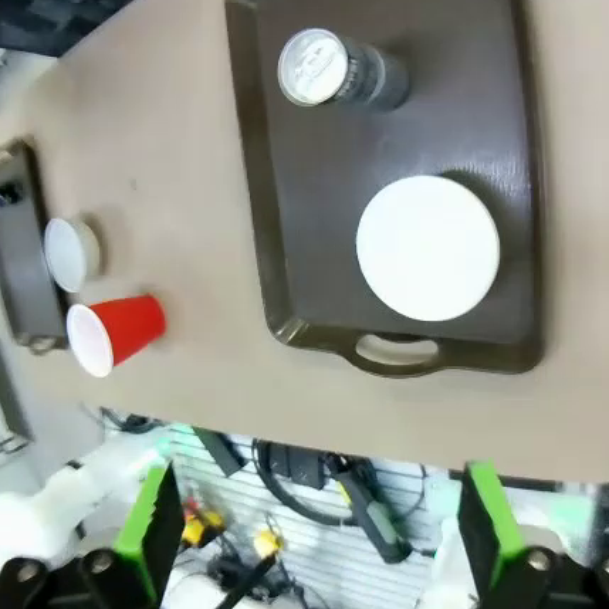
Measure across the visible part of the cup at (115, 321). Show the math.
Real span ≈ 8.3 cm
Endpoints: (112, 299), (121, 363)
Span in pixels = sqrt((121 - 112)^2 + (363 - 299)^2) = 65 px
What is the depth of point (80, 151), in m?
0.687
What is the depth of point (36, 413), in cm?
391.0
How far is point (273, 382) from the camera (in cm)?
61.0
